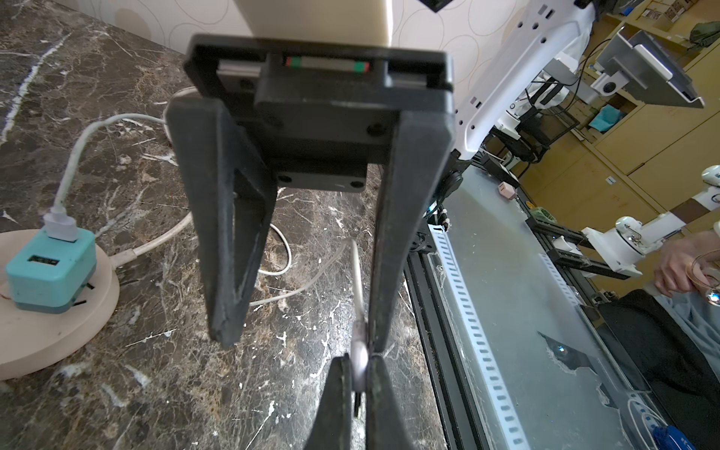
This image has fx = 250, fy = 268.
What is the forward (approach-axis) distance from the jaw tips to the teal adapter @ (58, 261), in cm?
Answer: 7.2 centimetres.
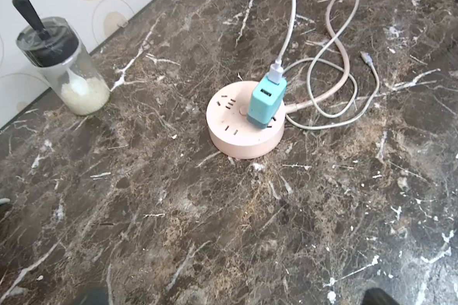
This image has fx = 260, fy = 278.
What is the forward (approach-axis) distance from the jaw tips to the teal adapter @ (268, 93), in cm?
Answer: 21.1 centimetres.
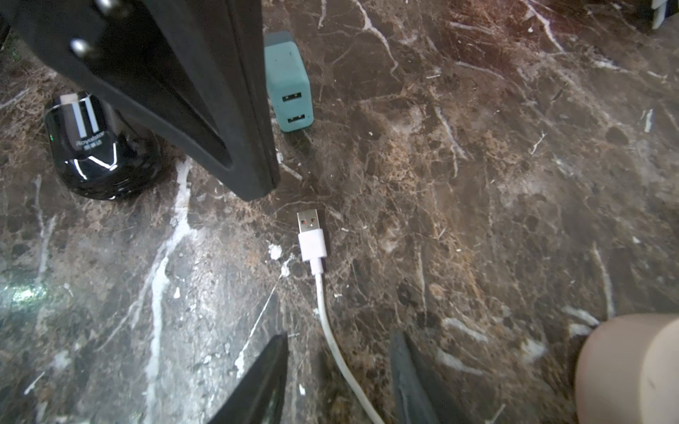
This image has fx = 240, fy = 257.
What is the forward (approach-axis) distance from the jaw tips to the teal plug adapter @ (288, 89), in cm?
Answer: 10.1 centimetres.
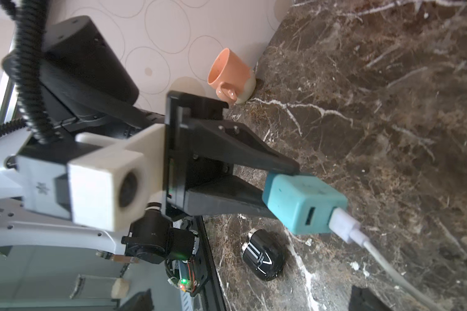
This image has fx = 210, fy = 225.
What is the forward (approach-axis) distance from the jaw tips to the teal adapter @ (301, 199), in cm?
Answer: 4.0 centimetres.
